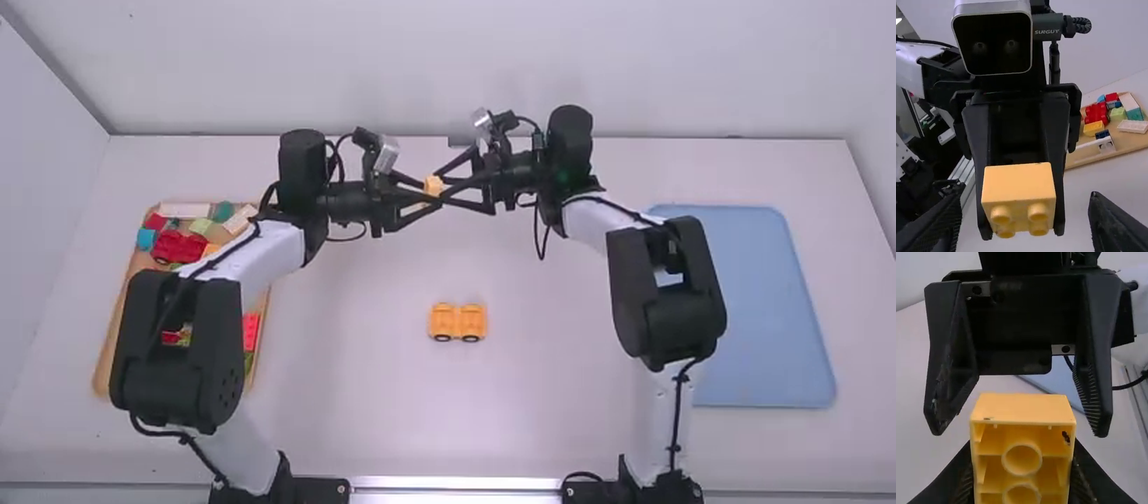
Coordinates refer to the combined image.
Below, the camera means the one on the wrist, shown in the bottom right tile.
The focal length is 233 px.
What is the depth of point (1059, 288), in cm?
12.8
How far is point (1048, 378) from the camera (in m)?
0.579
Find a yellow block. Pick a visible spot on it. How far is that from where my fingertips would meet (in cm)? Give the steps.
Where the fingertips would meet: pixel (1021, 449), depth: about 9.5 cm
Yellow block: pixel (1023, 416), depth: about 6.7 cm
Ahead = object depth - fingertip depth = 6.7 - 9.5 = -2.8 cm
Right of the fingertips: about 0.1 cm
Down from the fingertips: about -2.0 cm
Total distance = sqrt(ahead^2 + right^2 + down^2) = sqrt((-2.8)^2 + 0.1^2 + (-2.0)^2) = 3.4 cm
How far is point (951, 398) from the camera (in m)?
0.102
